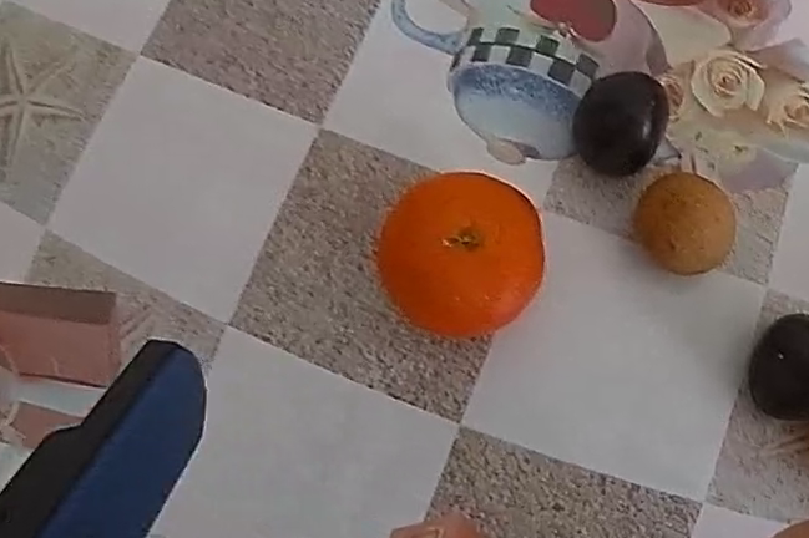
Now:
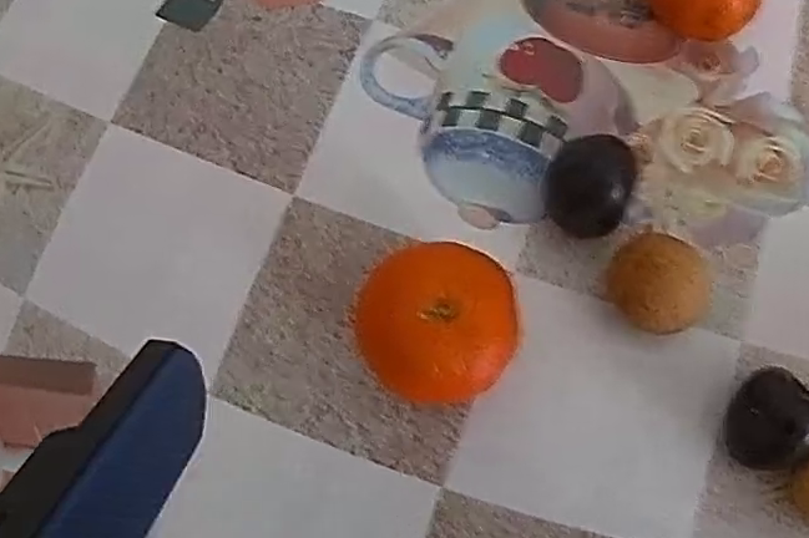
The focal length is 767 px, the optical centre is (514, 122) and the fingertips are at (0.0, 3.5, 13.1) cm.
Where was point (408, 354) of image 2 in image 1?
[430, 284]
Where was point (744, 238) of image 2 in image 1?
[773, 183]
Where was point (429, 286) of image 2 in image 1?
[454, 216]
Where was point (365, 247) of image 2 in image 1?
[391, 179]
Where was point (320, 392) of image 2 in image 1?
[341, 325]
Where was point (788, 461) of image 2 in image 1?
out of view
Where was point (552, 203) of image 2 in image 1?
[581, 141]
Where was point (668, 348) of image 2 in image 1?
[693, 289]
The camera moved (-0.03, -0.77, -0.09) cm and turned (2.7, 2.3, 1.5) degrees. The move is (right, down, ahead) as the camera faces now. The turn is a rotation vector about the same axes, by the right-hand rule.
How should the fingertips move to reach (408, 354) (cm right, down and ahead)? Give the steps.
Match in image 1: (430, 284)
Lens distortion: too large to triangulate
Depth by eye: about 16.3 cm
Right of the camera: about -2.3 cm
Down from the camera: about 5.1 cm
From the fingertips = (right, down, depth) - fingertips = (-2.3, 5.1, 16.3) - (0.0, 3.5, 13.1) = (-2.3, 1.6, 3.2) cm
Would the fingertips close on that exact spot? no
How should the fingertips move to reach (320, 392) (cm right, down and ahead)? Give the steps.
Match in image 1: (341, 325)
Lens distortion: too large to triangulate
Depth by eye: about 18.4 cm
Right of the camera: about -5.0 cm
Down from the camera: about 7.0 cm
From the fingertips = (right, down, depth) - fingertips = (-5.0, 7.0, 18.4) - (0.0, 3.5, 13.1) = (-5.0, 3.5, 5.3) cm
Would the fingertips close on that exact spot? no
